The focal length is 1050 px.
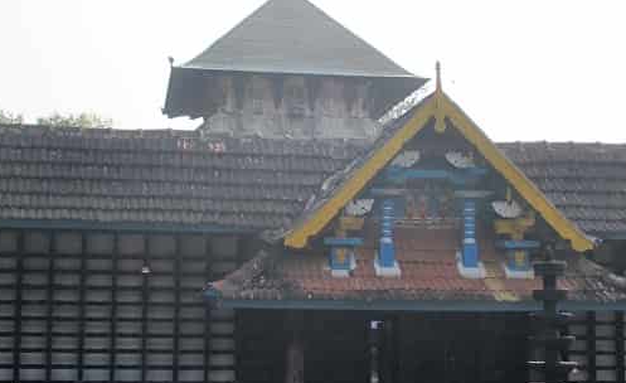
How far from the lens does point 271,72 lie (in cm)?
2817

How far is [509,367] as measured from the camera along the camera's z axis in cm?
1399

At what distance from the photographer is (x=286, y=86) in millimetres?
28648

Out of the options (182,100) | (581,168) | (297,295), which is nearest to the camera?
(297,295)

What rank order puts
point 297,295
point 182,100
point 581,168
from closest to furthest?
point 297,295 → point 581,168 → point 182,100

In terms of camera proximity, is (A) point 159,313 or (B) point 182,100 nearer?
(A) point 159,313

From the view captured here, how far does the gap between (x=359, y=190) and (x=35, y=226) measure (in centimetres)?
398

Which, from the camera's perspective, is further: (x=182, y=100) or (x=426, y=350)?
(x=182, y=100)

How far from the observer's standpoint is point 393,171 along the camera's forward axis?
13.0 meters

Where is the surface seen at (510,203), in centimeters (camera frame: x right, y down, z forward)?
(243, 15, 1299)

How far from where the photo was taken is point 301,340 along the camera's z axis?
43.4 ft

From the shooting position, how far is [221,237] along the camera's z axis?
1365 cm

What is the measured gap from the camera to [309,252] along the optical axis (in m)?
12.8

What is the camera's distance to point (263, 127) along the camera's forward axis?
28.3m

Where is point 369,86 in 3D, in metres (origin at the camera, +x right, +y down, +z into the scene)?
(1.57, -2.92, 29.33)

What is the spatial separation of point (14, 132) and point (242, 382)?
4.57 metres

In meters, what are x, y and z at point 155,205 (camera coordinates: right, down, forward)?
(-2.00, 0.18, 13.32)

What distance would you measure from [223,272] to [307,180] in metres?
1.73

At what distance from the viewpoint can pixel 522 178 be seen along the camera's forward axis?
41.9ft

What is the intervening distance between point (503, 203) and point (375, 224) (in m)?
1.58

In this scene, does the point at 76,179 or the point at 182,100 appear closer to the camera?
the point at 76,179

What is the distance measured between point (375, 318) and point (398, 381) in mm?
979

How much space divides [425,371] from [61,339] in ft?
15.8
